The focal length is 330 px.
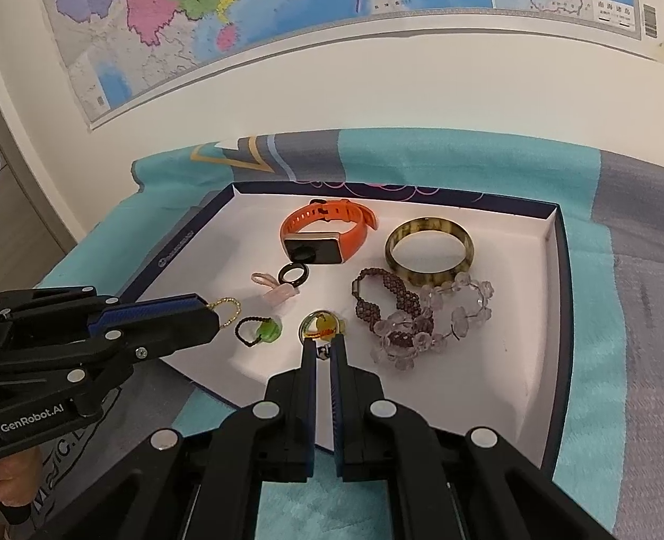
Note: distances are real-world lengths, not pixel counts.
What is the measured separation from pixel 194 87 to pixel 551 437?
1.608 feet

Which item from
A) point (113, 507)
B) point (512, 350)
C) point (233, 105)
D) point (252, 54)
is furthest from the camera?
point (233, 105)

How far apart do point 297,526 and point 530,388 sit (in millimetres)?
134

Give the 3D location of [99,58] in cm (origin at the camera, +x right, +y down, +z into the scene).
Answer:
(-41.0, -37.8, 37.4)

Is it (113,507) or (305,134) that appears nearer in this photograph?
(113,507)

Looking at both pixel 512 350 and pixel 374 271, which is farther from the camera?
pixel 374 271

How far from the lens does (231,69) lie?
12.57 inches

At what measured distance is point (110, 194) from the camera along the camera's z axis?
721 mm

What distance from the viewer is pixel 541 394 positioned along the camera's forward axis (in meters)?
0.13

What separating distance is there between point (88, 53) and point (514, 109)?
0.68 m

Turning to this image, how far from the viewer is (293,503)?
128 millimetres

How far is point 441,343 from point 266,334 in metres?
0.10

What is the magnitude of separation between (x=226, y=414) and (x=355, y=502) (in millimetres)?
90

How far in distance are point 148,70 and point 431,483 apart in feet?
1.79

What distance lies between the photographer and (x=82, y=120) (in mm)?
536

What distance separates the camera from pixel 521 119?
0.748 feet

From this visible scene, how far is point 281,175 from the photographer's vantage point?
37.7 centimetres

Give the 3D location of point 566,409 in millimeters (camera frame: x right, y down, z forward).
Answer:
(97, 57, 100)

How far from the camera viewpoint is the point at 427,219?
0.23 meters

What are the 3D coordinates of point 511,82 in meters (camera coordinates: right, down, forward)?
(0.153, -0.156, 0.210)

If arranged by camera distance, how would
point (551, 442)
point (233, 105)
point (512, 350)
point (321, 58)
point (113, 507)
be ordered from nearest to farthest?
point (113, 507) → point (551, 442) → point (512, 350) → point (321, 58) → point (233, 105)

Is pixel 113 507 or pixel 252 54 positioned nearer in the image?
pixel 113 507

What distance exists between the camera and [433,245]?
0.23 meters
